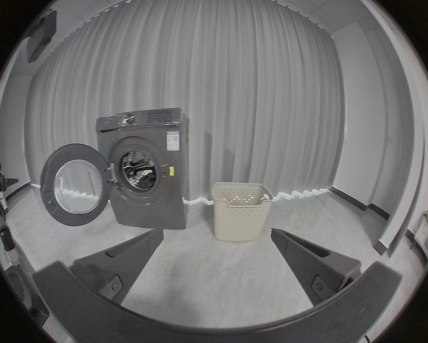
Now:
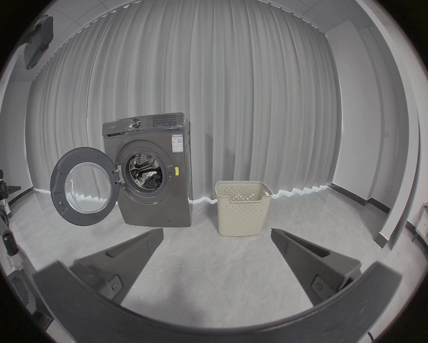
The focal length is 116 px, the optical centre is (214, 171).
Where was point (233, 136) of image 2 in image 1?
[233, 135]
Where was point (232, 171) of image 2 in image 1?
[231, 172]
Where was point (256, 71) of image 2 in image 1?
[259, 68]
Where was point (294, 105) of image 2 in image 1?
[297, 105]
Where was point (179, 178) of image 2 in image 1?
[173, 178]
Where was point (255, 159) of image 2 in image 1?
[255, 161]
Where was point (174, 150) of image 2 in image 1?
[169, 148]
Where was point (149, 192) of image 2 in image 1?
[142, 192]
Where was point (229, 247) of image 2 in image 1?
[225, 252]
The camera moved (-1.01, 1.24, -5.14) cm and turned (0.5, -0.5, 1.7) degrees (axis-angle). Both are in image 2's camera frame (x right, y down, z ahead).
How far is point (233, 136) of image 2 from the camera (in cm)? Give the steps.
Match in image 1: (233, 135)
Lens distortion: small
Without the rotation = (233, 135) rotated by (-0.5, 0.5, -1.7) degrees = (233, 135)
Shift in y = 135 − 136 = -1 px, too small to triangulate
Depth by eye ≈ 110.7 cm
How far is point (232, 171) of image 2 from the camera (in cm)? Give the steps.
Match in image 1: (231, 172)
Lens distortion: small
Without the rotation = (231, 172) rotated by (-0.5, 0.5, -1.7) degrees = (232, 172)
Shift in y = 172 − 171 = 1 px, too small to triangulate
Depth by eye ≈ 120.3 cm
